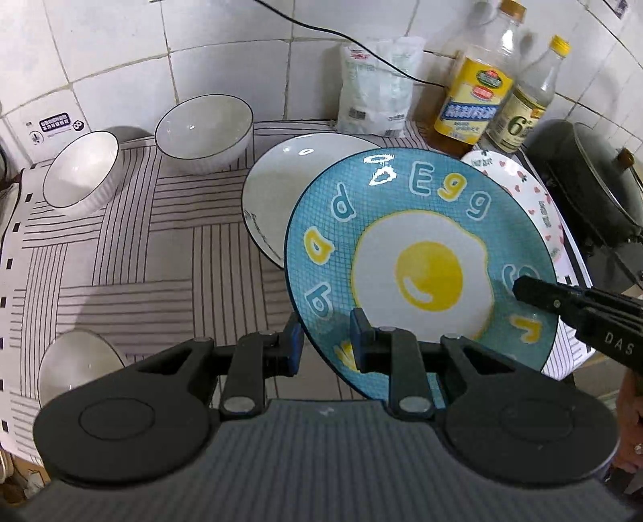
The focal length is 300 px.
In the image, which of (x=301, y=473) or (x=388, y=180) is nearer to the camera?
(x=301, y=473)

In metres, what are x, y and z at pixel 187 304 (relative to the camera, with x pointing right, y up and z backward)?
(-0.133, -0.056, -0.267)

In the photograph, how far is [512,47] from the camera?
10.03 inches

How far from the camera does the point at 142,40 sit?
0.770 feet

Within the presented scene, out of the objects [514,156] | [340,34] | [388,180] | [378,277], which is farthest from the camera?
[514,156]

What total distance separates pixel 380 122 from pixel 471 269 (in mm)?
248

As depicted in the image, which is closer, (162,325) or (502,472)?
(502,472)

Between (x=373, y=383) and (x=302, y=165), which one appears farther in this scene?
(x=302, y=165)

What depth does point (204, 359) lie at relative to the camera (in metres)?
0.081

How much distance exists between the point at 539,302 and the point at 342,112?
325 millimetres

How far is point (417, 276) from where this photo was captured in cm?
19.4

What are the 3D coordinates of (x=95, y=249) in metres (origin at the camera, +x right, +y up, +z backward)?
(-0.266, -0.003, -0.274)

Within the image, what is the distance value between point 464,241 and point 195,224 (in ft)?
0.873

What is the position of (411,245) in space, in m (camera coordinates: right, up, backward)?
(0.061, 0.002, -0.204)

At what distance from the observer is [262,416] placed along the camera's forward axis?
5.7 cm

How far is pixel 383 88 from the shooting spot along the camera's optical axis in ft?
1.073

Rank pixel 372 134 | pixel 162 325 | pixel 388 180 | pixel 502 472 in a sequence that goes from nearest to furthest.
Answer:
1. pixel 502 472
2. pixel 388 180
3. pixel 162 325
4. pixel 372 134

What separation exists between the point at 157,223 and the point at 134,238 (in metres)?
0.034

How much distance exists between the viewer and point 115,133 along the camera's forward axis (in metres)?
0.338

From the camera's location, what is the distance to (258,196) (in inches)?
11.70

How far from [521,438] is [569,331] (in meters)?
0.412

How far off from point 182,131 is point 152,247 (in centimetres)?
14.8

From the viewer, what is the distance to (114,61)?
24.2 cm
